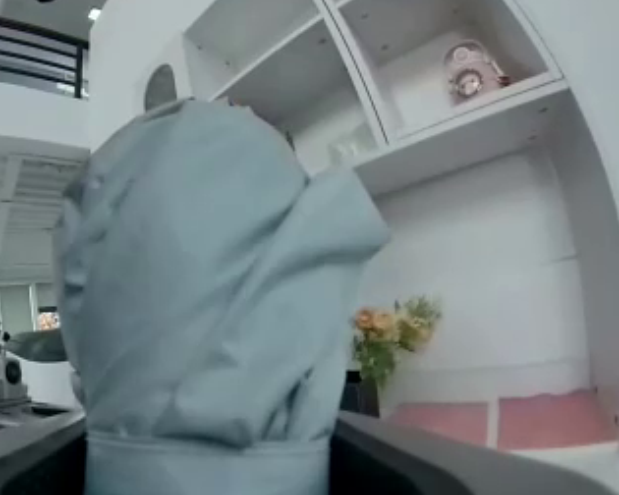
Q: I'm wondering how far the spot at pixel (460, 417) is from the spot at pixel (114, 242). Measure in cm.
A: approximately 67.1 centimetres
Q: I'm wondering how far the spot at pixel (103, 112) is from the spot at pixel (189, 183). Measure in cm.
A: approximately 215.1 centimetres
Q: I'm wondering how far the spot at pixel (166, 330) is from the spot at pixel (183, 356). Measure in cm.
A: approximately 0.8 centimetres
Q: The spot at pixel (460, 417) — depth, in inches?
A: approximately 21.0 inches
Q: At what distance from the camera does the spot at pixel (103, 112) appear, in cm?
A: approximately 155.1 centimetres
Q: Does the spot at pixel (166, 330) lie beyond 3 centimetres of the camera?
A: yes
